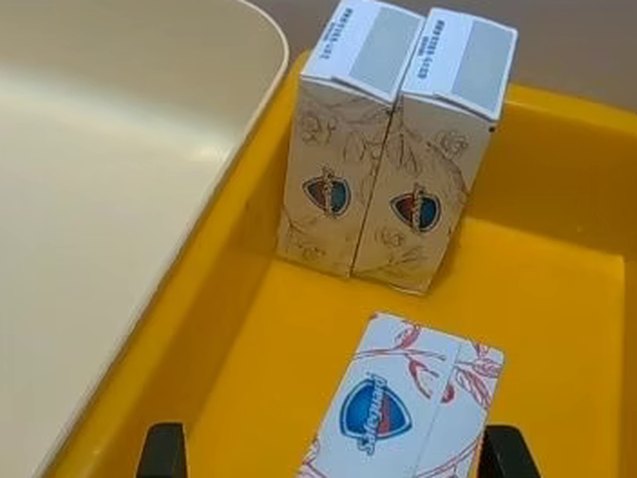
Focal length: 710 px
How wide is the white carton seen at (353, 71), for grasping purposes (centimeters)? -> That'd be about 3.4 centimeters.
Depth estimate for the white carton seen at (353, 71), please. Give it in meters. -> 0.250 meters or so.
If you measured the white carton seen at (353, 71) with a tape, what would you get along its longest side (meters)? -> I'd put the white carton seen at (353, 71) at 0.111 meters.
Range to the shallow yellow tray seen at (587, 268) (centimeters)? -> Close to 33.6 centimeters.
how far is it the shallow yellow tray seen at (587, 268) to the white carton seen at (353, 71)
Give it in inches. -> About 6.3 inches, straight-line.
